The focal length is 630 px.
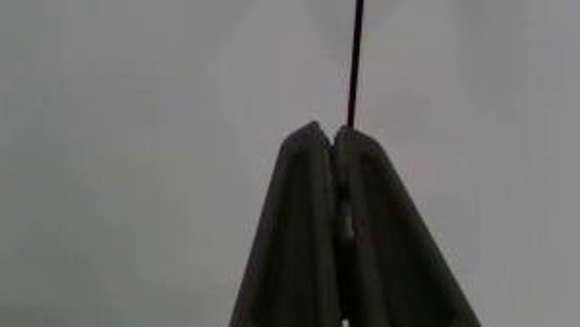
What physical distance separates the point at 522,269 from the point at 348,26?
25.1 cm

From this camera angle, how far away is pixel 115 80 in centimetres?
38.2

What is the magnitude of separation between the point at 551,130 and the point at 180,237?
27.9 centimetres

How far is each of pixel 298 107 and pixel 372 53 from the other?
60 millimetres

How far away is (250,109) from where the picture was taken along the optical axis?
1.274ft

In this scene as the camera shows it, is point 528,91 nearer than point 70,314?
Yes

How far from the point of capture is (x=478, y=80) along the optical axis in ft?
1.159

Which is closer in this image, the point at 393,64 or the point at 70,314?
the point at 393,64

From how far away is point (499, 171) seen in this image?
40.3cm

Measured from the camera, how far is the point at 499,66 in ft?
1.134

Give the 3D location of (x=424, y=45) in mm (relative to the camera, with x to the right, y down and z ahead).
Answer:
(73, -64, 341)

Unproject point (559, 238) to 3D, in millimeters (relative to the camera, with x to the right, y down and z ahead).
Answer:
(191, 54, 444)

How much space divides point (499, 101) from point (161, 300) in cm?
34.8

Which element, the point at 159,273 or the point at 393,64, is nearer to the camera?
the point at 393,64

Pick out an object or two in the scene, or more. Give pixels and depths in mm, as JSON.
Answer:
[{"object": "white cabinet doors", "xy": [58, 103], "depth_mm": 401}]

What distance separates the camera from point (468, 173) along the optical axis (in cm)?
40.6

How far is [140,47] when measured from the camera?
363 mm

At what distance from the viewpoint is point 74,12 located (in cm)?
35.0
